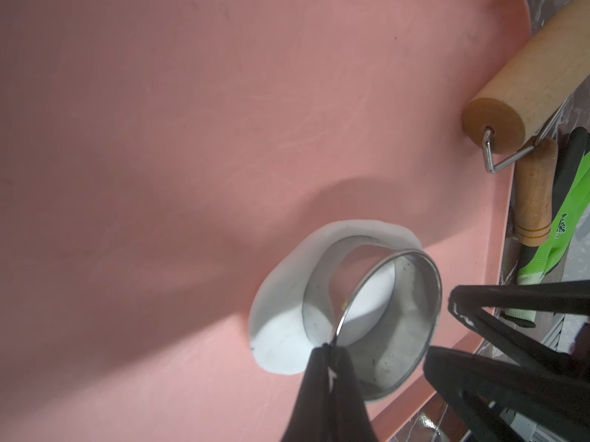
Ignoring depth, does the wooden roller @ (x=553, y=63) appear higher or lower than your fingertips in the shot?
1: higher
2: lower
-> 1
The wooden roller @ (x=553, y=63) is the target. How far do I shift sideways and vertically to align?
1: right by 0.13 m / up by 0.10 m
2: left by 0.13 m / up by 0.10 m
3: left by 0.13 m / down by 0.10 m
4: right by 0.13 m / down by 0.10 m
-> 1
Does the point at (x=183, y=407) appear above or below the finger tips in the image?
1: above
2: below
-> 2
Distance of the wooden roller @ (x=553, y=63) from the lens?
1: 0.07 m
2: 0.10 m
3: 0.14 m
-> 3
